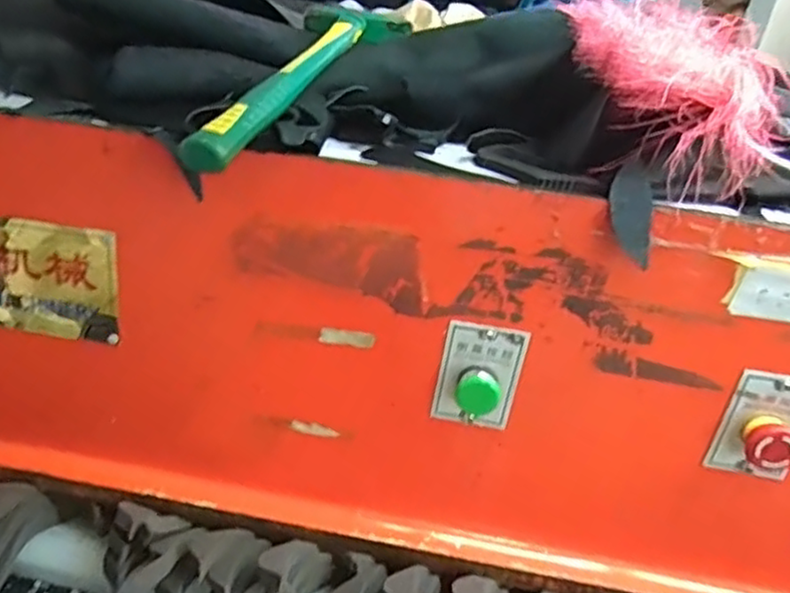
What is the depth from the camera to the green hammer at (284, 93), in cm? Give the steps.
Edges: (179, 162), (382, 14)
True span across the view ~ 19.3 cm
Span in the image = sqrt((382 - 179)**2 + (162 - 14)**2) = 251 px
Focal length ~ 690 px
Distance = focal length * true span / span in the image = 690 * 19.3 / 251 = 53.1 cm
